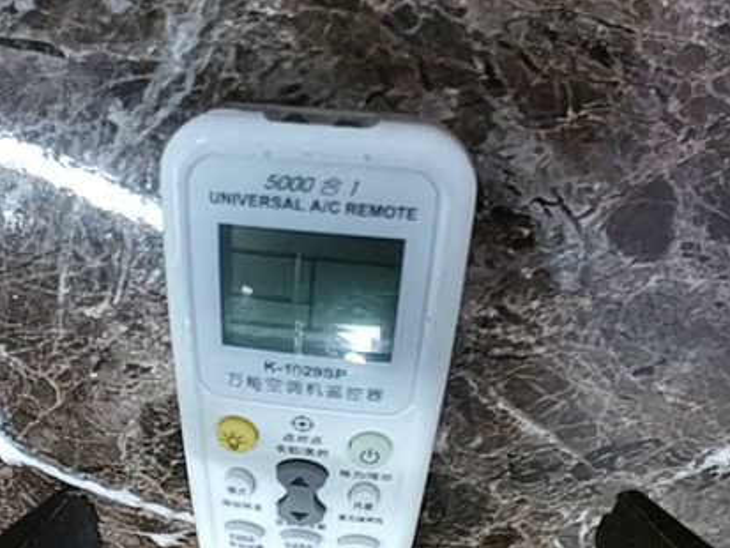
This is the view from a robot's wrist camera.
[INFO] the surface at <444, 23> depth value: 97 mm.
[INFO] camera-to-surface at <331, 336> distance: 100 mm.
[INFO] measured distance the surface at <267, 310> to the surface at <6, 287>: 74 mm.
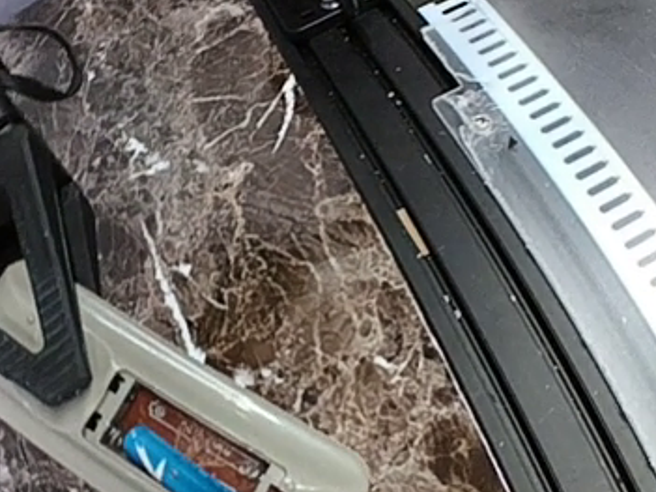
[INFO] the surface at <451, 333> depth value: 288 mm.
[INFO] camera-to-surface at <490, 0> distance: 371 mm.
[INFO] measured distance the surface at <81, 348> to the surface at <490, 0>: 320 mm.
